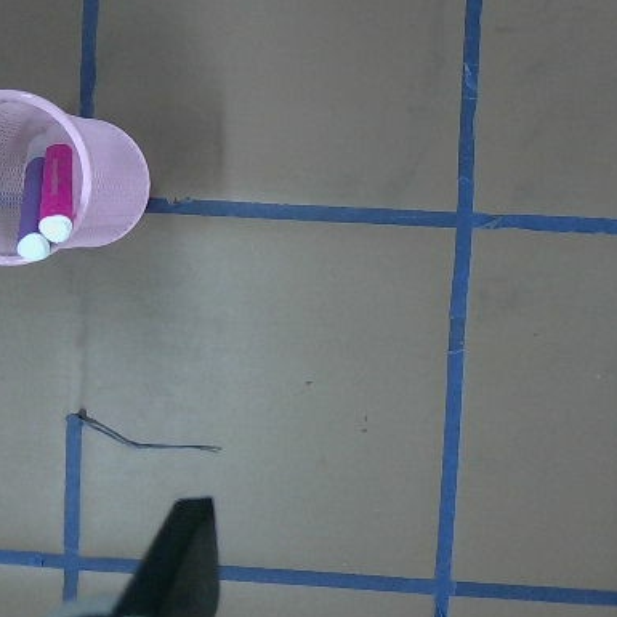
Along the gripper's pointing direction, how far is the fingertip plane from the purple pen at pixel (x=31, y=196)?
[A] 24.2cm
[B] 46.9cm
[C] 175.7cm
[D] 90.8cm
[A] 24.2cm
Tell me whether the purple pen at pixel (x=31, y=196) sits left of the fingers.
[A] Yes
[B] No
[A] Yes
